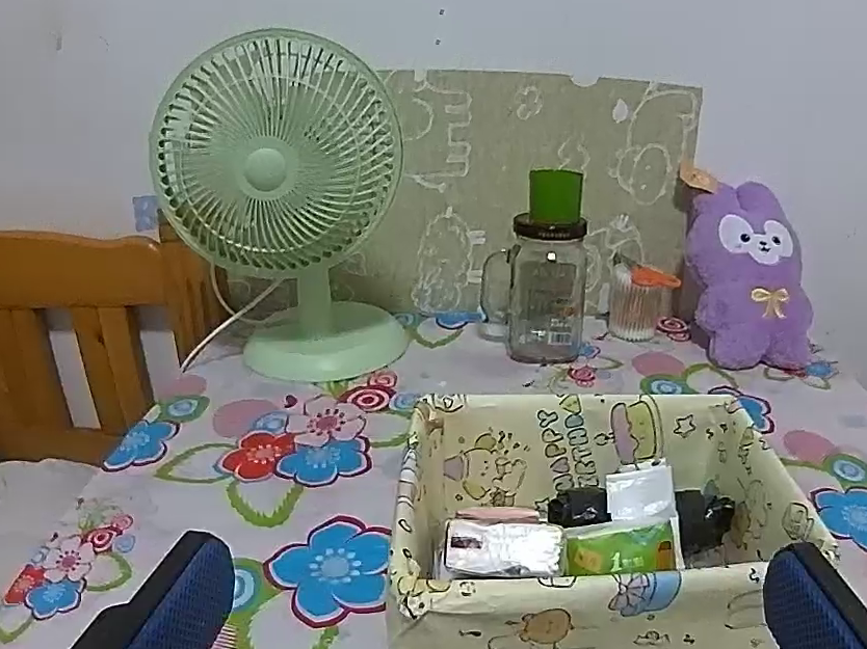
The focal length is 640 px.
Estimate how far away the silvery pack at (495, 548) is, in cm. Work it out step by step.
Physical size ≈ 5.1 cm
Endpoints: (444, 547), (563, 550)
Size in pixels = √((563 − 444)² + (550 − 547)²) = 119 px
Distance from the camera = focal length × physical size ÷ size in pixels = 640 × 5.1 ÷ 119 = 27.4 cm
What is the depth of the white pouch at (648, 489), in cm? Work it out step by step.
Physical size ≈ 3.6 cm
Endpoints: (606, 494), (673, 487)
Size in pixels = √((673 − 606)² + (494 − 487)²) = 67 px
Distance from the camera = focal length × physical size ÷ size in pixels = 640 × 3.6 ÷ 67 = 34.4 cm
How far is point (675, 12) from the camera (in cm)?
62.9
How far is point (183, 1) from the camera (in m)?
0.59
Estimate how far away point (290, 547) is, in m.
0.38
